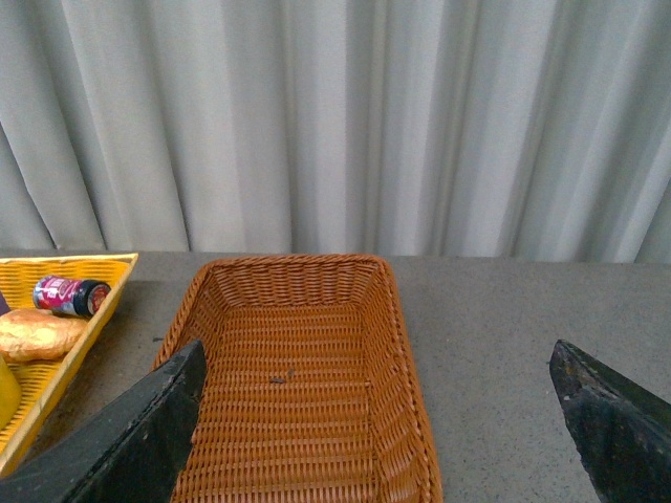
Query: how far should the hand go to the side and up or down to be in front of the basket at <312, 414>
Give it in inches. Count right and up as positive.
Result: (-1.2, -10.5)
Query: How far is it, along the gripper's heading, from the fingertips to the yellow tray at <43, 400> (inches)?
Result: 7.2
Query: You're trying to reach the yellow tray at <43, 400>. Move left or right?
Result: left
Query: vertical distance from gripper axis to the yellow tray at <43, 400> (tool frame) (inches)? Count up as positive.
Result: -9.2
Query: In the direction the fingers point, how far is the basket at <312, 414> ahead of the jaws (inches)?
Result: 7.8
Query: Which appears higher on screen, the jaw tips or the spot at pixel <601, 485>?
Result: the jaw tips
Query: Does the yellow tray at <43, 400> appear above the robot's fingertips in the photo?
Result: no
